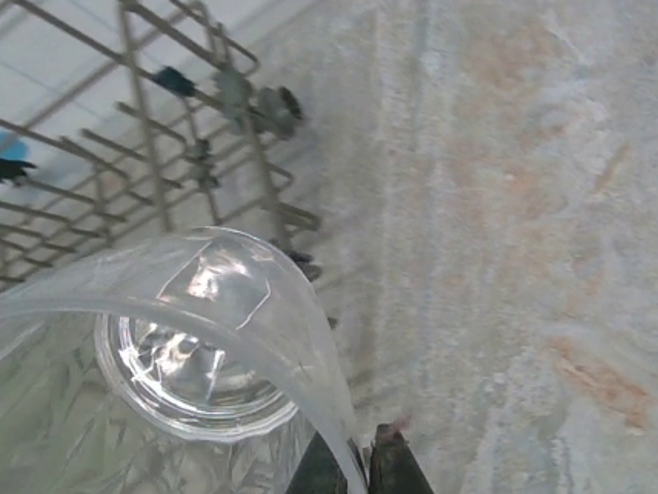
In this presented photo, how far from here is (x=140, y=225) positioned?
451mm

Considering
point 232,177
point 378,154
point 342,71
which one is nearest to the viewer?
point 378,154

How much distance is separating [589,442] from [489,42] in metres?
0.224

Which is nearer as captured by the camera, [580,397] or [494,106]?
[580,397]

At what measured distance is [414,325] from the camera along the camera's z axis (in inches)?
13.21

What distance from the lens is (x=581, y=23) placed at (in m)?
0.323

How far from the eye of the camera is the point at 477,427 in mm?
309

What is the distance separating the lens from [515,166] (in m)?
0.325

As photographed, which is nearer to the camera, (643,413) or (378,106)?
(643,413)

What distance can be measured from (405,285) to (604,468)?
135 millimetres

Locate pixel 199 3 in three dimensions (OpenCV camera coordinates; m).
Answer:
(-0.094, -0.175, 0.433)

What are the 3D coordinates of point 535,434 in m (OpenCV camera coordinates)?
(0.102, 0.092, 0.294)

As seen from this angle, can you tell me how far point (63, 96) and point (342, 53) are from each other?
24.1 cm

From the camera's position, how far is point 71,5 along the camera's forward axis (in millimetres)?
414

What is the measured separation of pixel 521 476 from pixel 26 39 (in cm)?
42.7

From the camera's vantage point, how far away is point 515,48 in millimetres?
338

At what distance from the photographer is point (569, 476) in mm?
283
